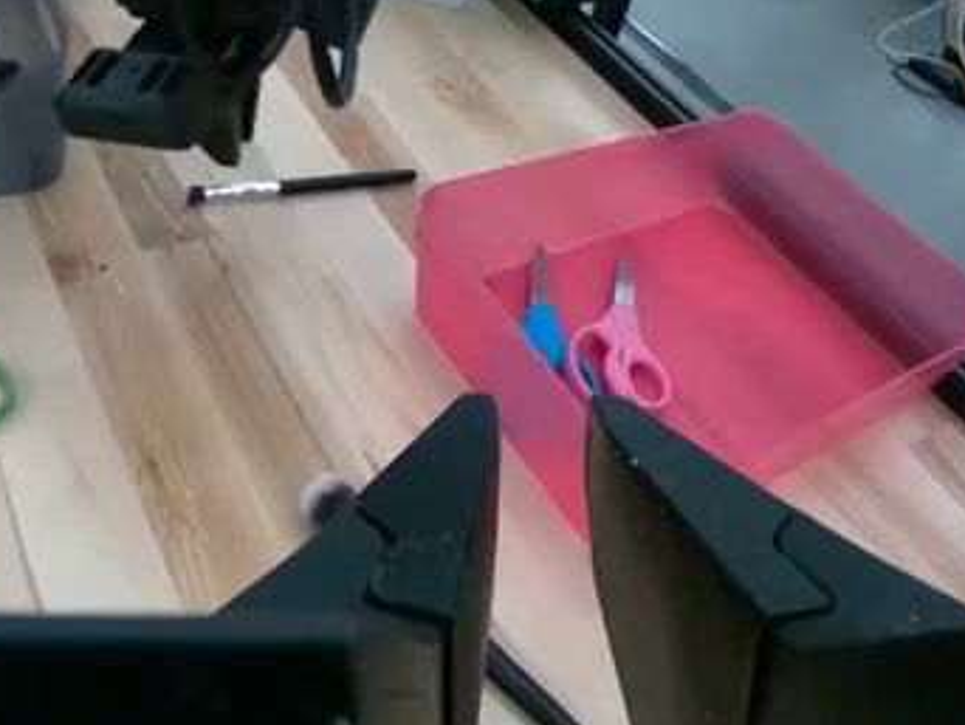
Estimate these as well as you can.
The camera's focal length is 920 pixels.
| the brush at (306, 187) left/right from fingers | 10 centimeters to the left |
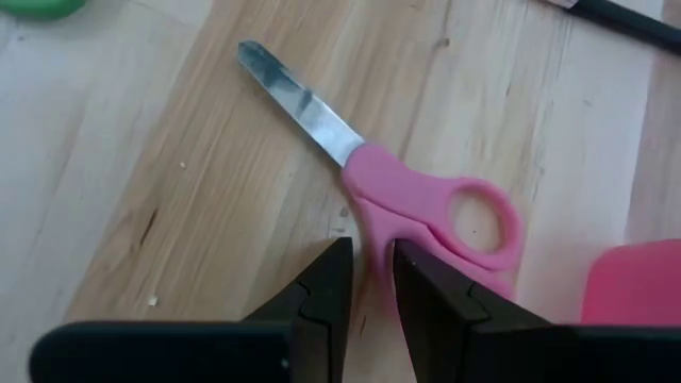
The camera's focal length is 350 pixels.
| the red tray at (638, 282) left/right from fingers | 7 centimeters to the right |
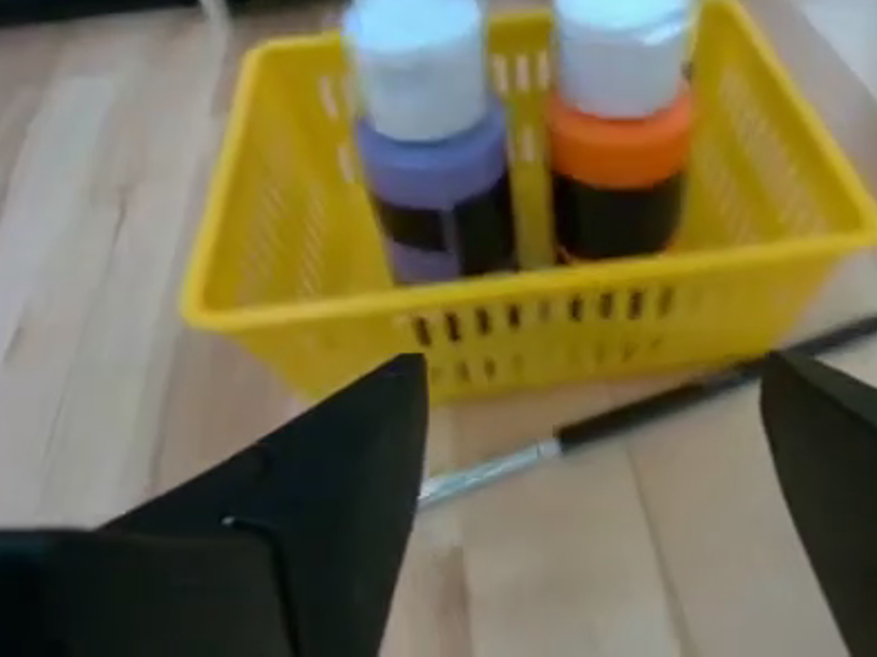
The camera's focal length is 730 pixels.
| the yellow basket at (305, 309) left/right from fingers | 6 centimeters to the left |
